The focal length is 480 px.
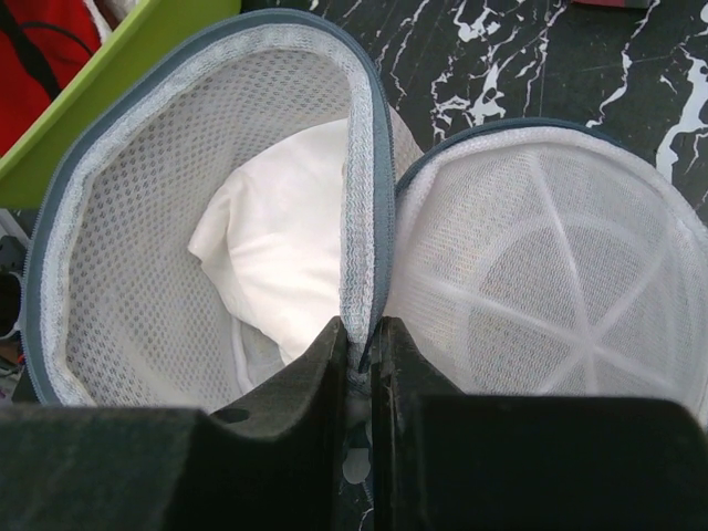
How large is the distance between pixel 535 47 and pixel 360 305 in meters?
0.198

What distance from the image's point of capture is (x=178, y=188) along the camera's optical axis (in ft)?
0.703

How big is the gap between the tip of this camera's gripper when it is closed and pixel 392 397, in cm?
6.6

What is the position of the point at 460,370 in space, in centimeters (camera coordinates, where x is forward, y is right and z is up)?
(15.6, 3.5, -3.4)

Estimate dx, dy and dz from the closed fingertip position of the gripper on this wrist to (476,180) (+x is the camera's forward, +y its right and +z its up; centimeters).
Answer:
(1.2, 3.9, 4.8)

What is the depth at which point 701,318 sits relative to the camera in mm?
168

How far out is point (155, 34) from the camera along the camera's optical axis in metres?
0.339

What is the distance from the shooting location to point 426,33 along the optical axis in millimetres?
289

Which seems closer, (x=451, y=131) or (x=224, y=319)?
(x=224, y=319)

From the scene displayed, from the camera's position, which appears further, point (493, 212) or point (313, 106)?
point (313, 106)

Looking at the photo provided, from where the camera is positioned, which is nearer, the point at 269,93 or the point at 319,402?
the point at 319,402

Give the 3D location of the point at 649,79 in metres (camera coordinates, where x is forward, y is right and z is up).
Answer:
(0.215, 0.139, 0.088)

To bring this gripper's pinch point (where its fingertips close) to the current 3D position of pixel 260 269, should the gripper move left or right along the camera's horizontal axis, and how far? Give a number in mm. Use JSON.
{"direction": "left", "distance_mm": 45}

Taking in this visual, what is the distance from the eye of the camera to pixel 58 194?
185 millimetres

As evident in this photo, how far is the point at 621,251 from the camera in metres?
0.169

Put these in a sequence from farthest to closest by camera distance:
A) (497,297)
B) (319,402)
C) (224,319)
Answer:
(224,319) > (497,297) > (319,402)

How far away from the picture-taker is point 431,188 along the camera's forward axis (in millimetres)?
159

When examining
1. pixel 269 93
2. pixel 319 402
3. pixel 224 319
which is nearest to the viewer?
pixel 319 402

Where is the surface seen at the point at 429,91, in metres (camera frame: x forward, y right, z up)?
(0.281, 0.045, 0.103)

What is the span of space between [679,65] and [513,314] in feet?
0.496

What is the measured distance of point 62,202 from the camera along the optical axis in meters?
0.186

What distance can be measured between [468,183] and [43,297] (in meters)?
0.160

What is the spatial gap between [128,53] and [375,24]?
17.2cm

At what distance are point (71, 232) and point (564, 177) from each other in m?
0.185

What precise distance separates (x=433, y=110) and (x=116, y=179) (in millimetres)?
171

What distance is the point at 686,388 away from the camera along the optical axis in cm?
16.1

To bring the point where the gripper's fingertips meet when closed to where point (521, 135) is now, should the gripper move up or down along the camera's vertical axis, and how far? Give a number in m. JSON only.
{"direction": "up", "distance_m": 0.064}
